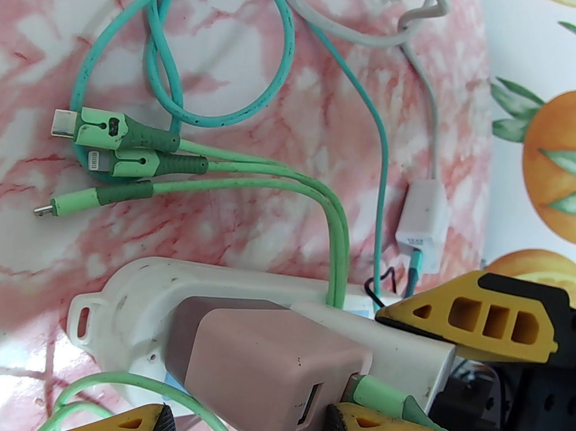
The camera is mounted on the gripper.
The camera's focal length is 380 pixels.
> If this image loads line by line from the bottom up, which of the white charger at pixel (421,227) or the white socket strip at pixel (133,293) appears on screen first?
the white socket strip
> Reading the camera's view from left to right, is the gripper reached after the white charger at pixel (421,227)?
no
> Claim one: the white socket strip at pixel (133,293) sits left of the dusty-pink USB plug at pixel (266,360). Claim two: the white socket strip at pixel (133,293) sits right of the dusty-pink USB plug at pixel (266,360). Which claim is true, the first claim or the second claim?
the first claim
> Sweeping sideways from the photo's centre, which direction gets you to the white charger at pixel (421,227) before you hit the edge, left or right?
right
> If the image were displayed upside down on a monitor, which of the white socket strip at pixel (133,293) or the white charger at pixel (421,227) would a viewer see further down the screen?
the white charger
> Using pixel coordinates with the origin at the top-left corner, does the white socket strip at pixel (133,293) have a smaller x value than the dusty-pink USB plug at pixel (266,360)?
yes
